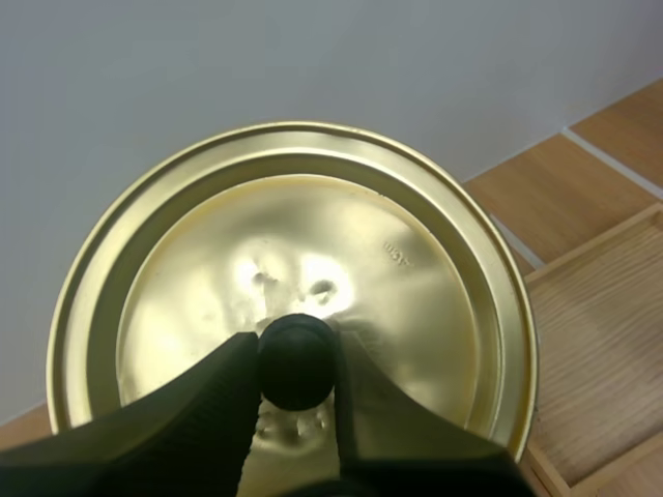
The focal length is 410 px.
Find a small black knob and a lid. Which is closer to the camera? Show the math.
Small black knob: at (295, 349), depth ≈ 11.7 cm
Lid: at (325, 222), depth ≈ 14.7 cm
Depths: 11.7 < 14.7
Closer to the camera: small black knob
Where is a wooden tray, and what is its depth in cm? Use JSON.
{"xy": [597, 297], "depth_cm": 37.5}
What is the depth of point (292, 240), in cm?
14.6
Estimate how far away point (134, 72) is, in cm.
24.7
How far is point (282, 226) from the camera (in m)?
0.147
